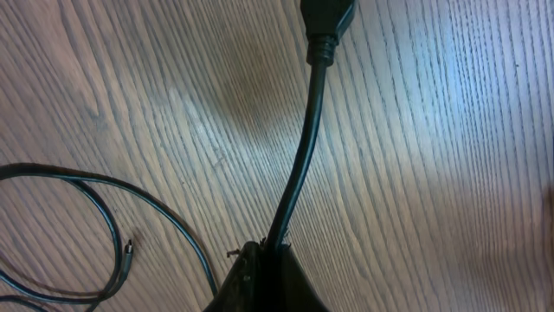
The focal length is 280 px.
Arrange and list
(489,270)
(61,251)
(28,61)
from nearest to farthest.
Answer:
(28,61)
(61,251)
(489,270)

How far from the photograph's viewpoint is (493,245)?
27.0 cm

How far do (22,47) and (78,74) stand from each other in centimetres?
4.0

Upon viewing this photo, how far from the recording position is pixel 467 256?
0.272 m

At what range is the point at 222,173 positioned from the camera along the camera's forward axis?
23.6 cm

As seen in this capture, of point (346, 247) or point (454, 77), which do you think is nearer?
point (454, 77)

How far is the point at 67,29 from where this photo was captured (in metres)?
0.199

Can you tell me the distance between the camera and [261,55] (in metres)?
0.210

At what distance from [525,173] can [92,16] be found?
1.233 feet

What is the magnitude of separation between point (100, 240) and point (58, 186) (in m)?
0.058

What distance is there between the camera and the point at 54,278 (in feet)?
0.849

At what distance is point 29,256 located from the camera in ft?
0.823

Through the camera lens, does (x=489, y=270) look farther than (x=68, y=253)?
Yes

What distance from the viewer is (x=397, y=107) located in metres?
0.226

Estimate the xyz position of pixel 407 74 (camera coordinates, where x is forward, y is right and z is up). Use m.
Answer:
(0.219, 0.104, 0.063)

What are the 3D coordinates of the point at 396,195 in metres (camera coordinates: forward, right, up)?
(0.249, 0.108, -0.036)

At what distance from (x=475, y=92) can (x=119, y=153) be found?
0.961ft

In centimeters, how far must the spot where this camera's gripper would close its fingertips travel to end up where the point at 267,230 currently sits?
16.2

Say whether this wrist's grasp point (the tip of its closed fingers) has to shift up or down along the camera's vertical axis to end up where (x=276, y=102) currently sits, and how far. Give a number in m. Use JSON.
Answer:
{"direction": "up", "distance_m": 0.076}

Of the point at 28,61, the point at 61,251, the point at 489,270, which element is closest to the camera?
the point at 28,61

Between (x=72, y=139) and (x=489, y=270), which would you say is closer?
(x=72, y=139)

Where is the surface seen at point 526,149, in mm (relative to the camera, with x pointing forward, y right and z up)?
(241, 219, 4)

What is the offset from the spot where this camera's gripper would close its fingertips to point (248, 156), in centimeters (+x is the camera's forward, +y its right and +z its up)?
(13.8, -2.2, 3.3)

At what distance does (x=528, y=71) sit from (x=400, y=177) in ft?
0.421

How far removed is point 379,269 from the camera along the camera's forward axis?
27.2 centimetres

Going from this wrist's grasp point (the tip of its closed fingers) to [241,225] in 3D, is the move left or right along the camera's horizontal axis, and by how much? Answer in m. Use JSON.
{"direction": "left", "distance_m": 0.029}

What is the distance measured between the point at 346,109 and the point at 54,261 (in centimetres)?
29.2
